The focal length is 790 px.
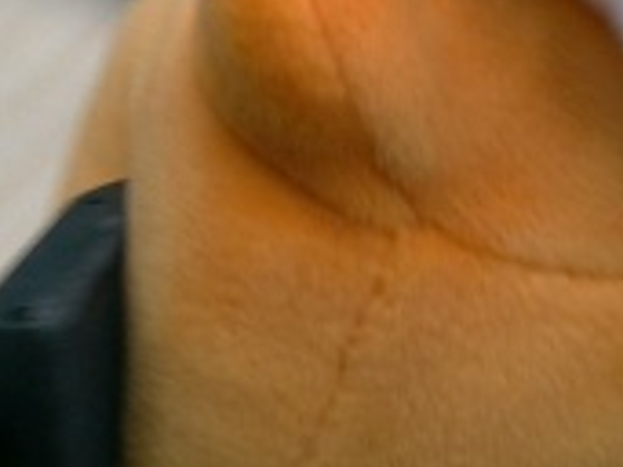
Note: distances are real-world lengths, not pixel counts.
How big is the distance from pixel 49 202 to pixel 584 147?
0.689 ft

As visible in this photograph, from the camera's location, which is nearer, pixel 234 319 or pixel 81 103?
pixel 234 319

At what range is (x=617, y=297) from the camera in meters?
0.07

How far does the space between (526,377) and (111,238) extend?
1.67 inches

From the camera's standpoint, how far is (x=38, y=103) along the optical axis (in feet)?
0.94

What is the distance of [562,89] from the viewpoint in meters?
0.07

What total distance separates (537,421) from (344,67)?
3.5cm

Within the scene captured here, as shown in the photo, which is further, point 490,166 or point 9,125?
point 9,125

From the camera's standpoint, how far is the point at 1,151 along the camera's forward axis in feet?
0.88

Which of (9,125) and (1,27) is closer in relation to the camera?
(9,125)

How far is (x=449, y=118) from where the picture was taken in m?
0.07

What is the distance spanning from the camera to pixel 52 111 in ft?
0.93

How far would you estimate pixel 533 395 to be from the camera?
0.07 metres

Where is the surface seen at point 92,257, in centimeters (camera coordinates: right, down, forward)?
(-2.1, 0.2, 7.7)

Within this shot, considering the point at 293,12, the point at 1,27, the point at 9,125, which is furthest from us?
the point at 1,27

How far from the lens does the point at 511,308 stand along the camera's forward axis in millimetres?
68

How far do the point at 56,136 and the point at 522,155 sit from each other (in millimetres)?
232

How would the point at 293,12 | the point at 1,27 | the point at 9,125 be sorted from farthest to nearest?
the point at 1,27
the point at 9,125
the point at 293,12

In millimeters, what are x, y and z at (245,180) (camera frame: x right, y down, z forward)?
(-6, -5, 72)

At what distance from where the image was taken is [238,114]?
0.233 feet

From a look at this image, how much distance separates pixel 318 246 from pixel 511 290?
0.056ft

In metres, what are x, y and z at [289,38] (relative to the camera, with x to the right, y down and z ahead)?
(-0.002, -0.016, 0.065)

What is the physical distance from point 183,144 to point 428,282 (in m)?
0.03
